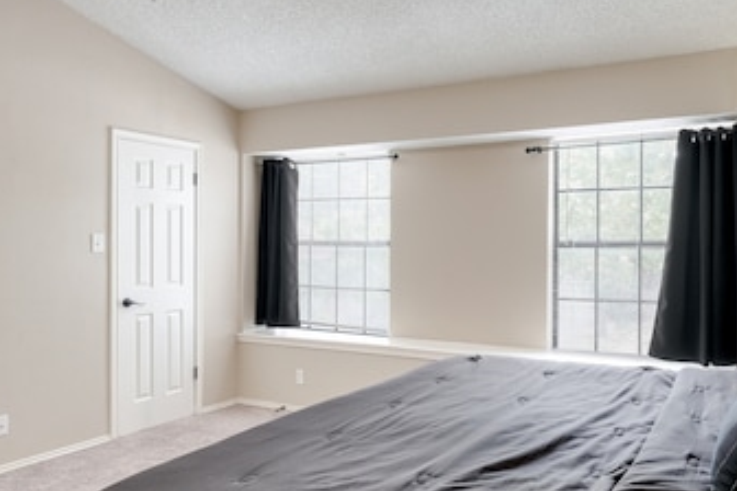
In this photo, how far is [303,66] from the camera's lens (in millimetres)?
4448

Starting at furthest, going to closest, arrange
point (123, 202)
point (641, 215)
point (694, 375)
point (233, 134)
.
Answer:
point (233, 134), point (123, 202), point (641, 215), point (694, 375)

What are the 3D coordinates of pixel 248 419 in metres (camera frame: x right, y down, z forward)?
(-0.88, 1.35, 4.91)

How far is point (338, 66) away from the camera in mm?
4348

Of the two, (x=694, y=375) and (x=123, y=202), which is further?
(x=123, y=202)

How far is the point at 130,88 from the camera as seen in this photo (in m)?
4.66

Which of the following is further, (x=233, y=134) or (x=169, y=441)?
(x=233, y=134)

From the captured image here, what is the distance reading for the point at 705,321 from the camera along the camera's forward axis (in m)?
3.36

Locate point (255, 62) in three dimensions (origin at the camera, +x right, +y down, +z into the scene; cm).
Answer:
(-75, -129, 452)

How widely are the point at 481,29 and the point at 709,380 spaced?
2.35 meters

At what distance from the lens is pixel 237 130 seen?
548 centimetres

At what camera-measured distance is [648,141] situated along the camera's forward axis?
382 cm

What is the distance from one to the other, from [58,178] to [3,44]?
82cm

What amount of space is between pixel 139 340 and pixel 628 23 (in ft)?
12.8

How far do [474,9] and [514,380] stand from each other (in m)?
2.08

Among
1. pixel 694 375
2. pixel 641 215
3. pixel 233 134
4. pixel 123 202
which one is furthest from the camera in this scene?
pixel 233 134

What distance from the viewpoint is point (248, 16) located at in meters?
3.94

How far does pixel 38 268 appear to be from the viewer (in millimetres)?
4201

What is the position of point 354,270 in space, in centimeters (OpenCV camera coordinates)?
(-8, 22, 530)

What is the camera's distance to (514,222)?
14.0 feet

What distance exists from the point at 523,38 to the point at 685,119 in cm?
109

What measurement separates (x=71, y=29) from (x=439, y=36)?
7.89ft

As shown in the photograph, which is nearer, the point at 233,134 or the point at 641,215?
the point at 641,215
